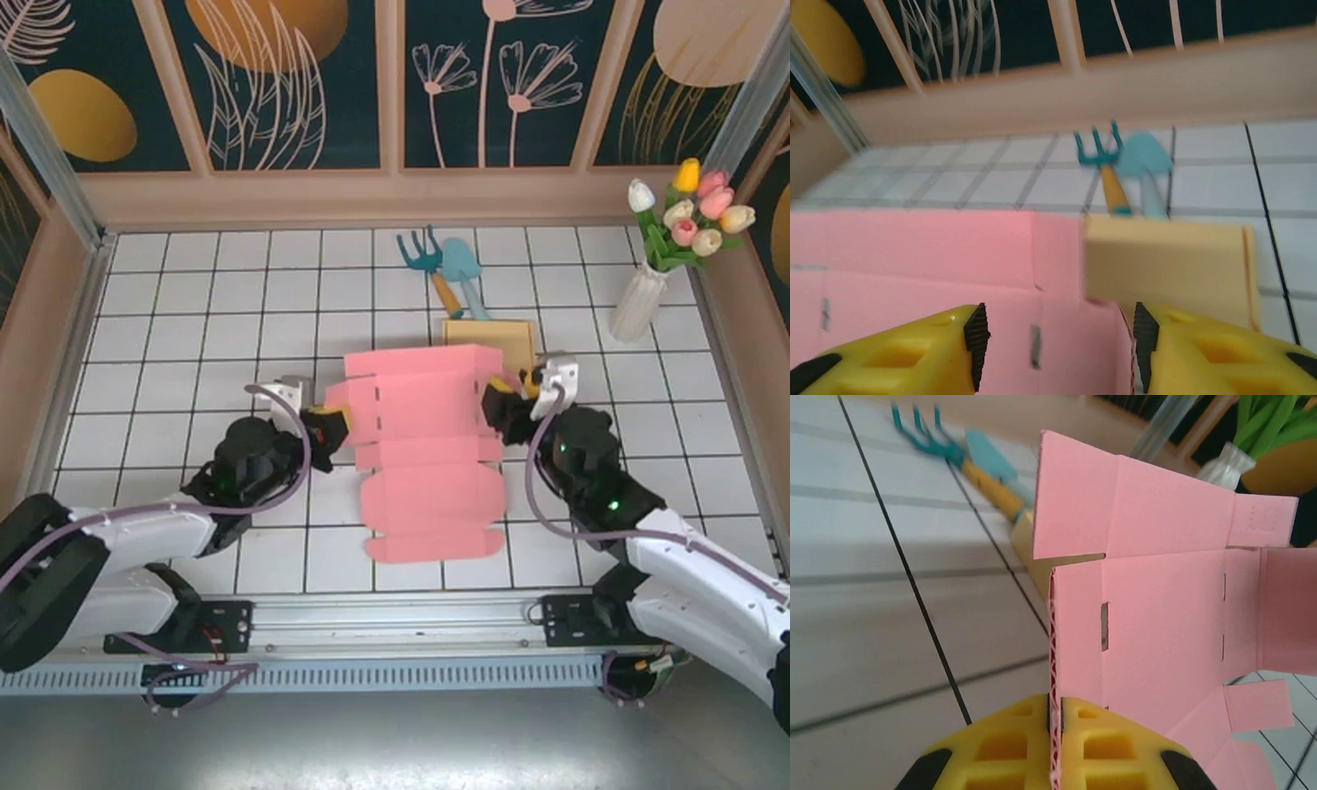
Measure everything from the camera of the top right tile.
the pink sheet at [931, 255] forward separation from the gripper tips along the gripper's pointing direction: 79mm
the pink sheet at [931, 255] sideways distance from gripper: left by 70mm
